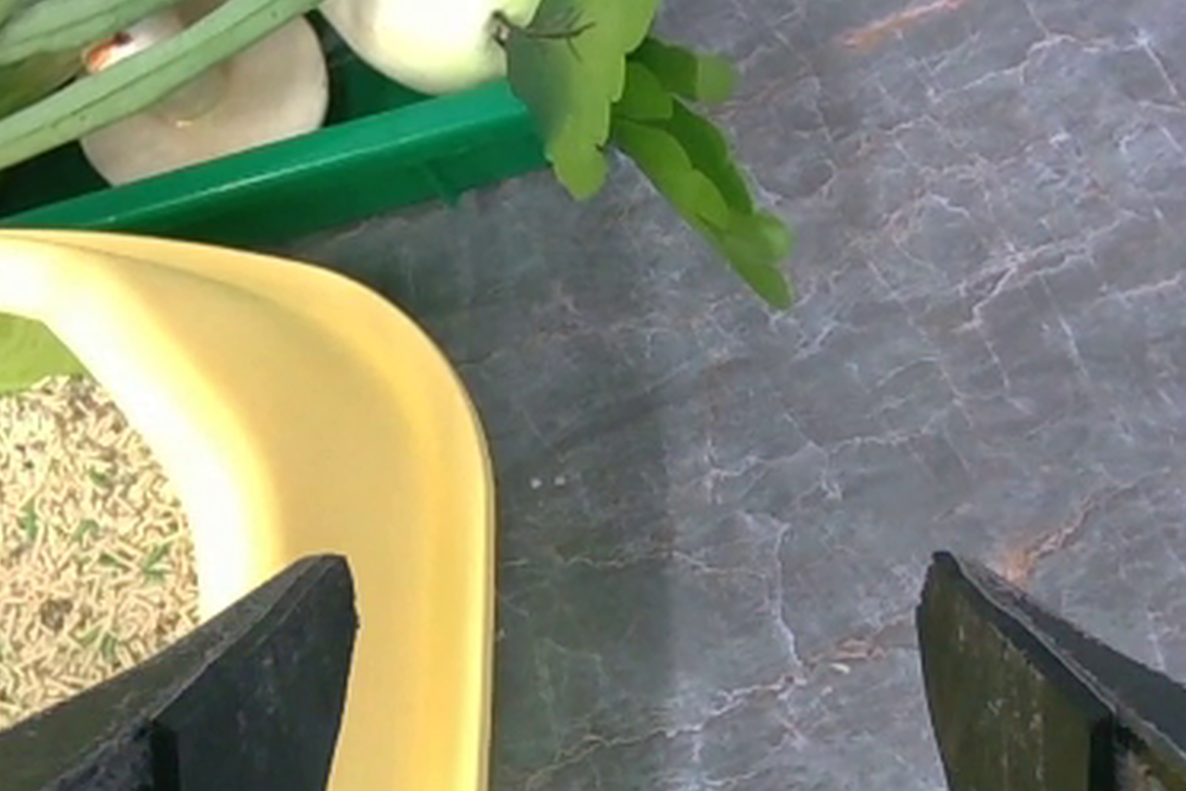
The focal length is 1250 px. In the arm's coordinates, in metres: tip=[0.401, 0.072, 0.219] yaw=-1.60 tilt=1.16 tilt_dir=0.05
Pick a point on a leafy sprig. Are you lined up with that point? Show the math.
Leafy sprig: at (600, 81)
Spot straight below the gripper: (764, 694)
Error right in the image: about -0.021 m
Error up in the image: about 0.120 m
Image right, in the arm's axes = (cos(yaw), sin(yaw)) = (cos(-1.60), sin(-1.60)) = (-0.029, -1.000)
Image up, in the arm's axes = (-sin(yaw), cos(yaw)) = (1.000, -0.029)
Move = error right * image right + error up * image up = -0.021 * (-0.029, -1.000) + 0.120 * (1.000, -0.029) = (0.121, 0.018) m
Goal = tip + move = (0.401, 0.072) + (0.121, 0.018) = (0.522, 0.090) m
Distance to move = sqrt(0.121^2 + 0.018^2) = 0.122 m
Lined up (within 0.02 m)? 0.122 >= 0.02, so no
